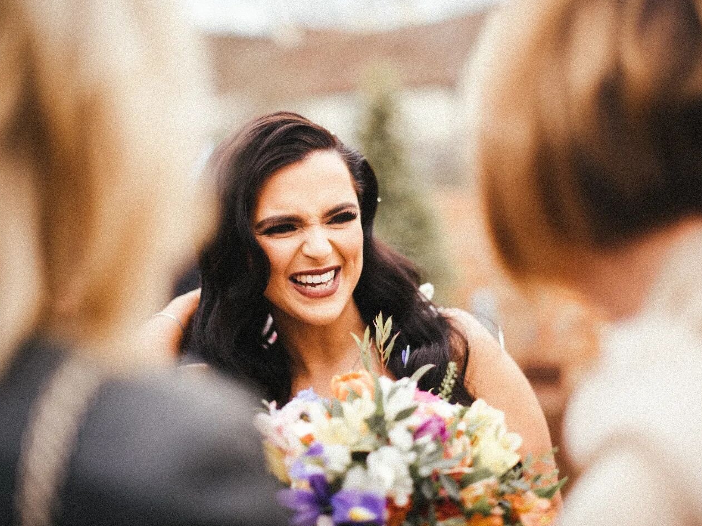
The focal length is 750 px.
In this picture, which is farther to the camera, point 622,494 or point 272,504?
point 622,494

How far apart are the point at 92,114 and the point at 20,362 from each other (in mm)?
264

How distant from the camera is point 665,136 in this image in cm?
105

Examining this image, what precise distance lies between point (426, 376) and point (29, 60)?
1531 millimetres

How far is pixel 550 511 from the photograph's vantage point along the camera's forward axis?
1.43 m

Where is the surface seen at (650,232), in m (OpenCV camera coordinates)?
(0.44, -0.05, 1.10)

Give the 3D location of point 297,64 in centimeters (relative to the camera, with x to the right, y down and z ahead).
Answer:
(-69, -258, 973)

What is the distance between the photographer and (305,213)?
2024 millimetres

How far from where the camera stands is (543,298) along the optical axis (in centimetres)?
119

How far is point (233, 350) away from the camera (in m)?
2.25

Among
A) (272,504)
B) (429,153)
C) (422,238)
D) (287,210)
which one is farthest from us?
(429,153)

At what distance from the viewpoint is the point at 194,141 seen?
2.74 ft

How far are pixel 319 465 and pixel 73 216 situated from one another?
684mm

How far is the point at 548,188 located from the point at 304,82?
353 inches

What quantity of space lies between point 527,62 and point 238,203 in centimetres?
115

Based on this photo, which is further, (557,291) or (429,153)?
(429,153)

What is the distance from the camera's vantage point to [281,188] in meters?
2.04

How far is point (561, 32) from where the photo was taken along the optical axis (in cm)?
104

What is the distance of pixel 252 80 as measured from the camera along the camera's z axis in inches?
393

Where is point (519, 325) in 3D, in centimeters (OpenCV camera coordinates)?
(34, 13, 153)

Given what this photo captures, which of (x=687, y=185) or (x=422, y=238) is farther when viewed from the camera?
(x=422, y=238)

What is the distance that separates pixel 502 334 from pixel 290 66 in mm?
7885

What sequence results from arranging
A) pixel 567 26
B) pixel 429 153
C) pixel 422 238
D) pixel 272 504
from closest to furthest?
pixel 272 504
pixel 567 26
pixel 422 238
pixel 429 153
